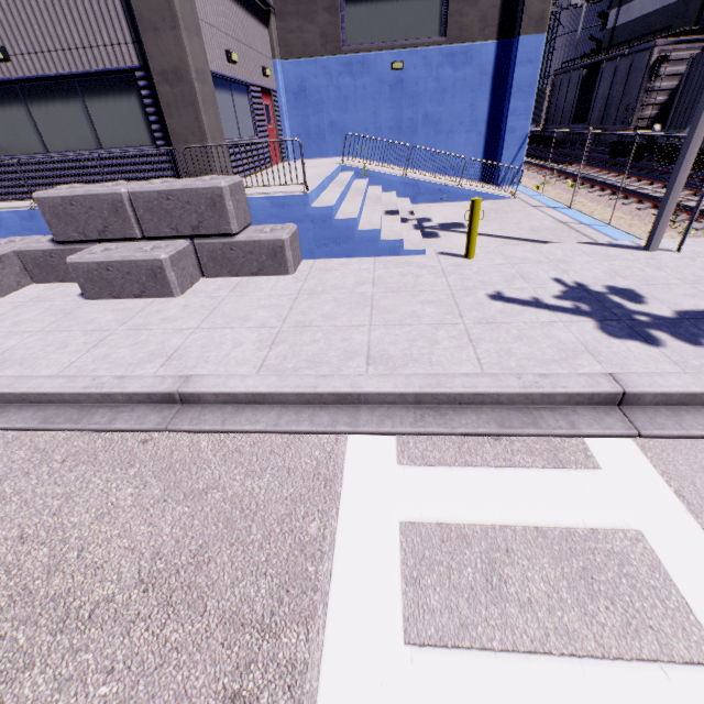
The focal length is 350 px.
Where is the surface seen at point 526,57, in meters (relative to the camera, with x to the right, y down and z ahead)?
(6.51, -10.98, 13.14)

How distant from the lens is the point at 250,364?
181 inches

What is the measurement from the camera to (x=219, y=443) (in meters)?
3.82

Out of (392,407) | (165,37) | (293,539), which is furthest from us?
(165,37)

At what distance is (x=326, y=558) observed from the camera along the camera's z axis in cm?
273

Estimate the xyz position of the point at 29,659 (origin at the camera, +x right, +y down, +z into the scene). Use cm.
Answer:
(-212, 201, 231)

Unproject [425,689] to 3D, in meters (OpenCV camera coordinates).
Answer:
(0.43, 1.98, 2.07)

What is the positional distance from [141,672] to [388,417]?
2739mm

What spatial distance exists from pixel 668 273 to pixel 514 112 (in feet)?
37.2

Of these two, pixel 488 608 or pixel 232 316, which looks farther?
pixel 232 316

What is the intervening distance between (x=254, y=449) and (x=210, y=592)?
1357 mm

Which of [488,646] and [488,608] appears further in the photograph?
[488,608]

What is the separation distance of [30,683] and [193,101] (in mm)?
9753

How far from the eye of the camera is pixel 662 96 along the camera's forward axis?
1620 cm

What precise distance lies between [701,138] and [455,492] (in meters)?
7.78

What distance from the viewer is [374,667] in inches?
85.3

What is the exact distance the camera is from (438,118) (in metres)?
14.8

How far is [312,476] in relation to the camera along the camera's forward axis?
338 cm

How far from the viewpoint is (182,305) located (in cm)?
639

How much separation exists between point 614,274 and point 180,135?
974cm

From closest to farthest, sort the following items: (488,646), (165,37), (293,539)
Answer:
(488,646)
(293,539)
(165,37)

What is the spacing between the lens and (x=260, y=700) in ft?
6.79

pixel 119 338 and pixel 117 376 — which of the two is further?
pixel 119 338
